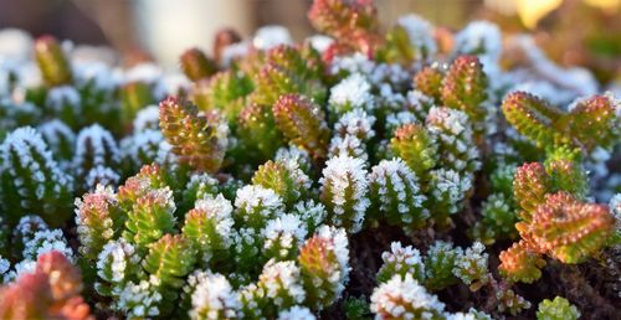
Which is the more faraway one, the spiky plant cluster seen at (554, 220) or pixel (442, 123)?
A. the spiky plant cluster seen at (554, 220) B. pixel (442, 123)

B.

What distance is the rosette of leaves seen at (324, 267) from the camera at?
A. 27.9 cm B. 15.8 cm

A.

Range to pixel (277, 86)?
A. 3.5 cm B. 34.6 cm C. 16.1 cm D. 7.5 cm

B.

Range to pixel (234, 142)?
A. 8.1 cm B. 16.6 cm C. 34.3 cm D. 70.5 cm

C.

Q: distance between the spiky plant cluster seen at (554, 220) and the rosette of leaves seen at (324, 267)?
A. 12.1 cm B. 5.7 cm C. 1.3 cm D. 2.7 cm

B.

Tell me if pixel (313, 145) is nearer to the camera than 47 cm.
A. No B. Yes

B.

